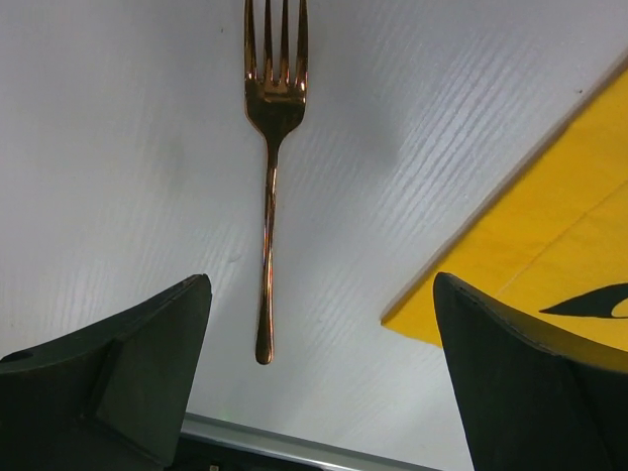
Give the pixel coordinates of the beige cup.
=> beige cup not visible
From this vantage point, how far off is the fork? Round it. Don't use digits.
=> eighteen centimetres
